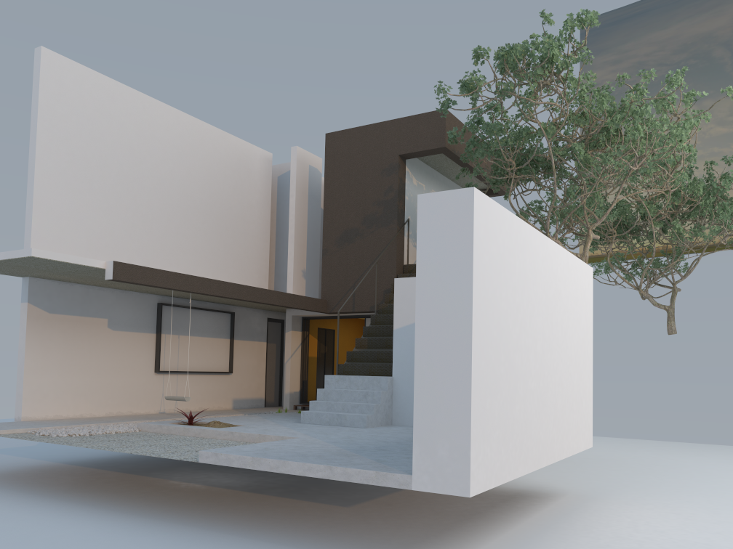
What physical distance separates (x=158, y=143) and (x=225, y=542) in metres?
8.58

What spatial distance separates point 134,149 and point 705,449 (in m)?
13.4

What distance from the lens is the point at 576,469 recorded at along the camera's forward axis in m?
10.5

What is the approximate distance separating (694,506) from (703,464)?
4.42 meters

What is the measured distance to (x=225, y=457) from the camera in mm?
5936

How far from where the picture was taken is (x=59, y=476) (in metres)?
8.77

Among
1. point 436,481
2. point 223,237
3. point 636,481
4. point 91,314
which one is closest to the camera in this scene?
point 436,481

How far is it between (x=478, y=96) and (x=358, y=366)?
439cm

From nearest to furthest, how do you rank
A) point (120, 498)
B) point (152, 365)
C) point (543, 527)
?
point (543, 527) < point (120, 498) < point (152, 365)

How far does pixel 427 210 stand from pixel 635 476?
7.09 metres

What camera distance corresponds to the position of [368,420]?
354 inches

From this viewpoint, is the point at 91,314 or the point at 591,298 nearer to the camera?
the point at 591,298

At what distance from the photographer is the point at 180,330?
12.3 m

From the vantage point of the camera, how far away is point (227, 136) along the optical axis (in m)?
13.8

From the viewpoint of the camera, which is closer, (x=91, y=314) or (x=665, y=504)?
(x=665, y=504)

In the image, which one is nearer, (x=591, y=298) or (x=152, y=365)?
(x=591, y=298)

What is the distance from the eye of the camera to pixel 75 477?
8682 mm

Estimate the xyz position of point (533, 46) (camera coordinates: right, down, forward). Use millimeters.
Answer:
(2145, -2913, 8547)

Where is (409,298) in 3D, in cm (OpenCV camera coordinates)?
(65, 37, 971)

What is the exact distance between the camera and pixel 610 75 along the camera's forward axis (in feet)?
75.8

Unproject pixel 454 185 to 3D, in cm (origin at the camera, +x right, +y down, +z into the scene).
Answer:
(201, -203, 1499)

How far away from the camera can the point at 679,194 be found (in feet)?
50.6

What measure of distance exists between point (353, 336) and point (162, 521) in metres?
9.87
